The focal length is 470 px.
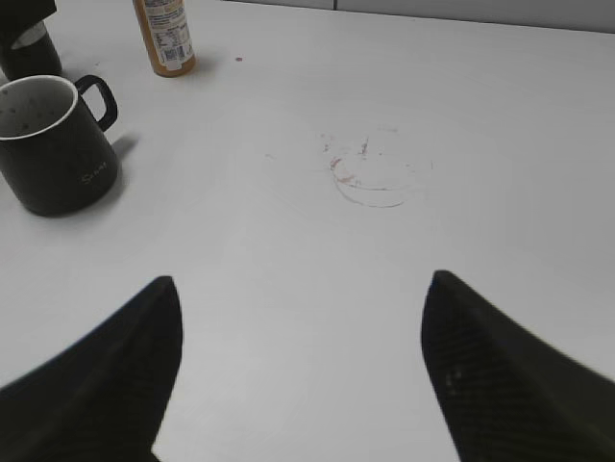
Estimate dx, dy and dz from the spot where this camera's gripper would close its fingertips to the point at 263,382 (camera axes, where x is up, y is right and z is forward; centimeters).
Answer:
(-8.9, -3.0, 19.8)

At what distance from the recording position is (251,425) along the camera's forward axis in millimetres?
302

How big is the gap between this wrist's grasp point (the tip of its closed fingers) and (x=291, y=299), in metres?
0.241

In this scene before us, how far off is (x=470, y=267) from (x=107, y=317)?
0.919 ft

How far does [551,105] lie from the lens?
19.63 inches

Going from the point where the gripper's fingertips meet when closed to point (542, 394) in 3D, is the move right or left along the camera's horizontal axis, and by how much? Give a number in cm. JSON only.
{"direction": "right", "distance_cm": 3.6}

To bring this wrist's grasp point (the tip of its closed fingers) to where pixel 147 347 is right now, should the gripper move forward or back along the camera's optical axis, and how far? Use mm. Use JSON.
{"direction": "back", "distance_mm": 25}

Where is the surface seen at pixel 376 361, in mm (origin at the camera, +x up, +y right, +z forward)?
(-102, 46, 327)

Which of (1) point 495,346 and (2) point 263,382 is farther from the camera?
(2) point 263,382

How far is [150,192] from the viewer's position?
1.408ft

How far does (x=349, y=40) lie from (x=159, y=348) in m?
0.548

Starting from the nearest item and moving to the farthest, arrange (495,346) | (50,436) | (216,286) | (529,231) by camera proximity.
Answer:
(50,436)
(495,346)
(216,286)
(529,231)

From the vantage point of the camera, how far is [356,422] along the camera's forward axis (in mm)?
303

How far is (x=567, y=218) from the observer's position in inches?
15.87

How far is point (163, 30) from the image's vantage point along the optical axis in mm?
502

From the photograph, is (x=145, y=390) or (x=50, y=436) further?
(x=145, y=390)

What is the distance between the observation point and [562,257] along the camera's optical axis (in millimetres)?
379

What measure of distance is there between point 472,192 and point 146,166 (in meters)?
0.304

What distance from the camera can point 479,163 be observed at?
0.447 m

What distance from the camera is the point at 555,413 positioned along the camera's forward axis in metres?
0.065

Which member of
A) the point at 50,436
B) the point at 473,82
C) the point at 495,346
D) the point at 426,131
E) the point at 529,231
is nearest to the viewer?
the point at 50,436

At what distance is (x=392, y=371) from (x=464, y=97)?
319mm

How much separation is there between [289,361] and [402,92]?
0.323 meters

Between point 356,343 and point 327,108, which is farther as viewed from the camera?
point 327,108

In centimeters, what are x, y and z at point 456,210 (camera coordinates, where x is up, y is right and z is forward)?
(0.3, 12.8, 41.1)

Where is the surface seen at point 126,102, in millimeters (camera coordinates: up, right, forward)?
(120, -199, 515)

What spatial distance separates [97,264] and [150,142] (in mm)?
144
